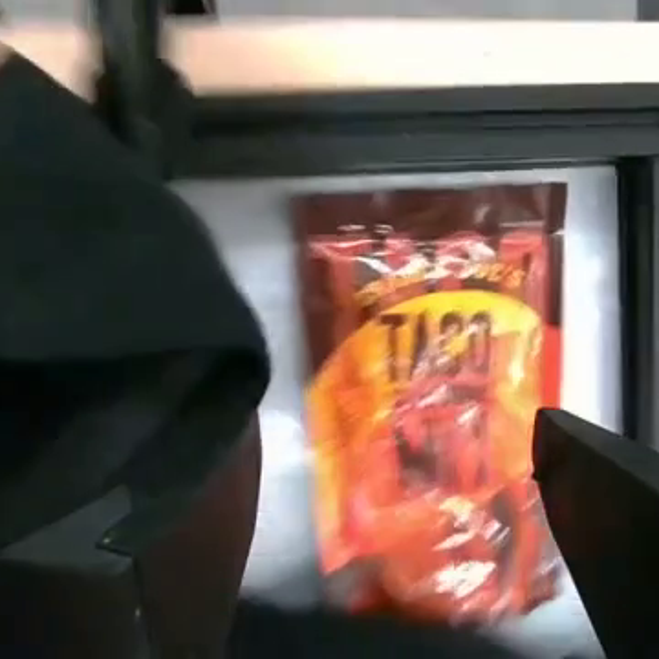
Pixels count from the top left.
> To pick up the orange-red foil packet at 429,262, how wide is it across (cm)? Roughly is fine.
Somewhere near 8 centimetres.
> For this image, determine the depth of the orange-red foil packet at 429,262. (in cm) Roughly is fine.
Close to 18 centimetres.
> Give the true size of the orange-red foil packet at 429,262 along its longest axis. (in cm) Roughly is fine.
Estimated 13 centimetres.
